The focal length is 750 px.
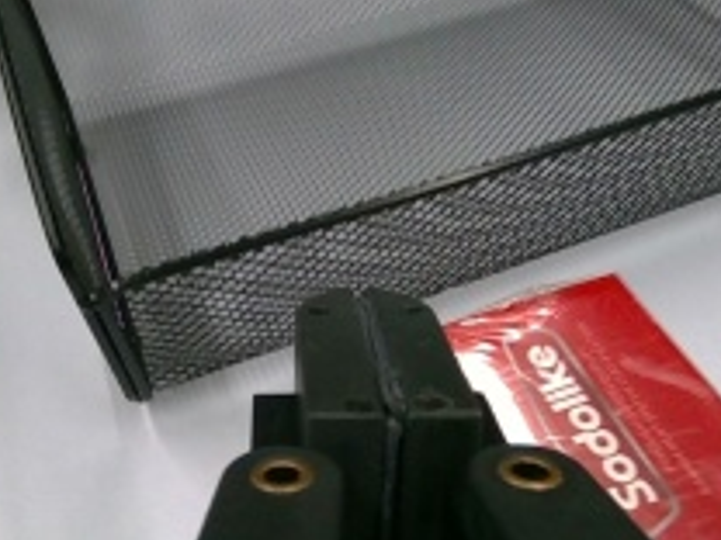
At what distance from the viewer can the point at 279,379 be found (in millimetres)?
232

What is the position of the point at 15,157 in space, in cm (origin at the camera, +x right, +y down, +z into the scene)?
(-14.6, -4.8, 30.8)

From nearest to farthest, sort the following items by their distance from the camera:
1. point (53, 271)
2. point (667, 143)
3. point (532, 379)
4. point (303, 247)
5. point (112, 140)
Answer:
point (532, 379)
point (303, 247)
point (667, 143)
point (53, 271)
point (112, 140)

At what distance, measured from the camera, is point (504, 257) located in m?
0.245

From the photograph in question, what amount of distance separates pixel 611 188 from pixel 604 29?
0.490ft

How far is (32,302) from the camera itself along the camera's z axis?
25.4 centimetres

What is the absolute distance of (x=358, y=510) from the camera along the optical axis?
0.080m

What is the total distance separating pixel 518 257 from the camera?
24.9cm

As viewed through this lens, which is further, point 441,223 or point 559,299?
point 441,223

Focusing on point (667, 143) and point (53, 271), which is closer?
point (667, 143)

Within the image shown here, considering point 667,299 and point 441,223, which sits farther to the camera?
point 667,299

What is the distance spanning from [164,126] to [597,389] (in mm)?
221

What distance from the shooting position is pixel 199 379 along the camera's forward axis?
23.1 cm

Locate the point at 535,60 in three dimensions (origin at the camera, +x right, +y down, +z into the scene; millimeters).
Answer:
(75, -91, 341)

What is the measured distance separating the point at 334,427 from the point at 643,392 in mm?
107

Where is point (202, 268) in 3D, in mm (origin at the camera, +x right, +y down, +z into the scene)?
(-40, 0, 185)

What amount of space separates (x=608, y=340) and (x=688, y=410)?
0.022 meters

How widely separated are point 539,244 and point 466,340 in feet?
0.266

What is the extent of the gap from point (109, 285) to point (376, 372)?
10.9cm

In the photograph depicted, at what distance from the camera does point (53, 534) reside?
198mm

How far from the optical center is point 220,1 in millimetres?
389

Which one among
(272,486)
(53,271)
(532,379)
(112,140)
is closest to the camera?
(272,486)

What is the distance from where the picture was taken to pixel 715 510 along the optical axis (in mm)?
147
